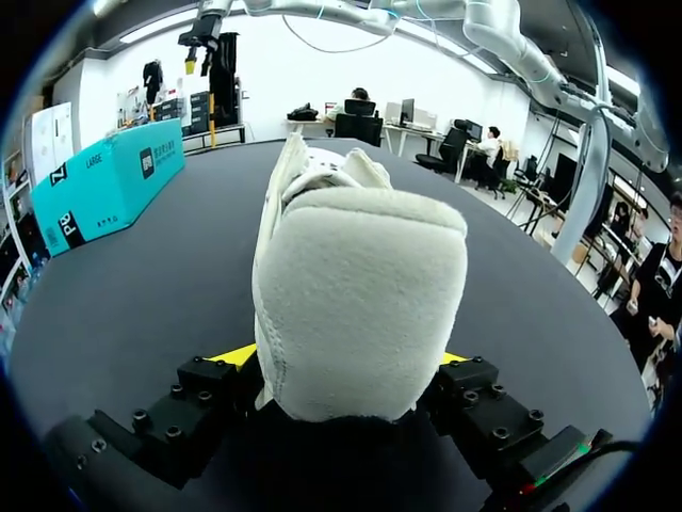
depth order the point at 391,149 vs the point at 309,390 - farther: the point at 391,149
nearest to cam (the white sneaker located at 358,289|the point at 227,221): the white sneaker located at 358,289
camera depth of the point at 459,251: 52 mm
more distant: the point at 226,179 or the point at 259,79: the point at 259,79
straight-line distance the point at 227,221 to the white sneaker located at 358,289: 261 mm
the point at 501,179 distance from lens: 3090 mm
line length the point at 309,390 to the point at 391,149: 3464 mm
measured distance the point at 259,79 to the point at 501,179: 4153 mm
